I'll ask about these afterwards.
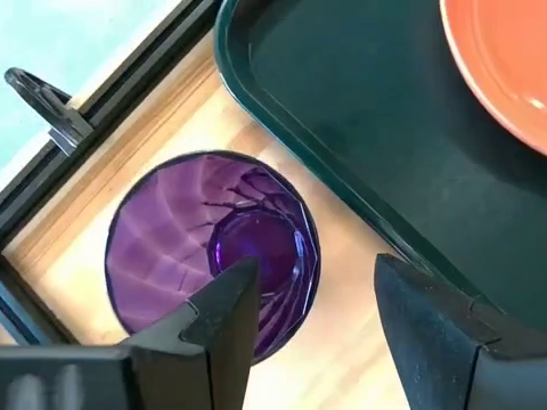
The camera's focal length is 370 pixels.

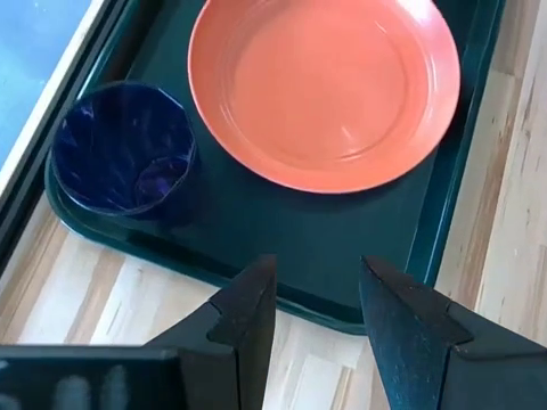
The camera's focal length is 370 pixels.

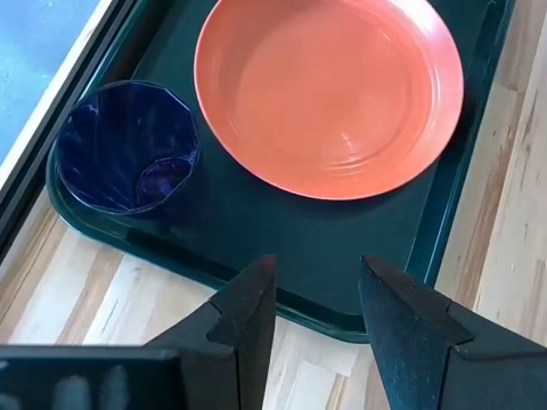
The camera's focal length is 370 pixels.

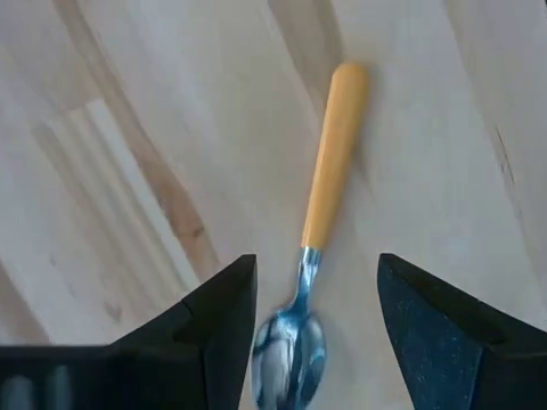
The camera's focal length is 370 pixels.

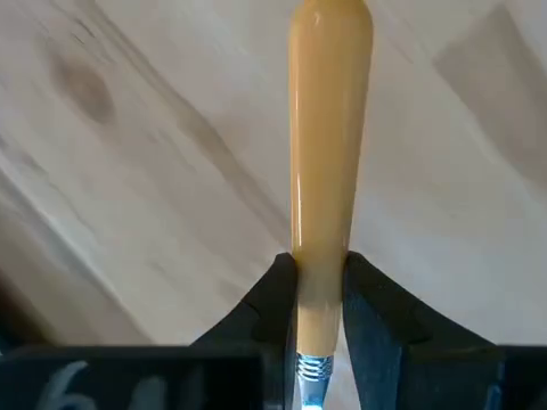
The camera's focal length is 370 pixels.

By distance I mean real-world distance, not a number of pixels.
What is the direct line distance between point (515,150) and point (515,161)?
0.4 cm.
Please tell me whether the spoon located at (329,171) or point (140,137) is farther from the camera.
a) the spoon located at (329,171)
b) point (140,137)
b
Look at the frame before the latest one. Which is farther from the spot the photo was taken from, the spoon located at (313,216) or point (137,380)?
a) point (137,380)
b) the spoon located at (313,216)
b
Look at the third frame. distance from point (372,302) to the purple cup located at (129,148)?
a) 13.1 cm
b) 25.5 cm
b
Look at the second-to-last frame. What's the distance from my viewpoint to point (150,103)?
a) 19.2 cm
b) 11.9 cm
a
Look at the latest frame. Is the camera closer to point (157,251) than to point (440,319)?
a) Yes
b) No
b
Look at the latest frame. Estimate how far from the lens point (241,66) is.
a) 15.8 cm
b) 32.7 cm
a
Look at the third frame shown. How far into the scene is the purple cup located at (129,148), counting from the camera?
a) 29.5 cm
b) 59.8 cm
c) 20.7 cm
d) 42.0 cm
a
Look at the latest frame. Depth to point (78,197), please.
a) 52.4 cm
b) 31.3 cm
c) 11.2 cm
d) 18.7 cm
d
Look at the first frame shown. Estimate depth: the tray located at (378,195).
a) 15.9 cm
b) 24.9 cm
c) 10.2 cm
b
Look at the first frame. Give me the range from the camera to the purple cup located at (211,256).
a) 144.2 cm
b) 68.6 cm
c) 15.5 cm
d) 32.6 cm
c
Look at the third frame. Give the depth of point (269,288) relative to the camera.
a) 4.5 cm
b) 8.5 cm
b
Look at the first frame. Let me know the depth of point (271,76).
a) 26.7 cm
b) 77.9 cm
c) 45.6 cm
a
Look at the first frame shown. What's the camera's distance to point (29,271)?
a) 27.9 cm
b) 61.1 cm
a
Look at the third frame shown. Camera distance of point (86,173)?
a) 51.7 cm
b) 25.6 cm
b
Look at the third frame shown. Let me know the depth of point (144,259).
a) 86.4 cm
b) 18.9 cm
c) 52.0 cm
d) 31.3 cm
d
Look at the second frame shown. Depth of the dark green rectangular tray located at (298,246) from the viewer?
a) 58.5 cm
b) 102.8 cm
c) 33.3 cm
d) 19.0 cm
c
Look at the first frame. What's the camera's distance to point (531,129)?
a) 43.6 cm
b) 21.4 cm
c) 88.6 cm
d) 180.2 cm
b
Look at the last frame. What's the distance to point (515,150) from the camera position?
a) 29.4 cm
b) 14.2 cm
b
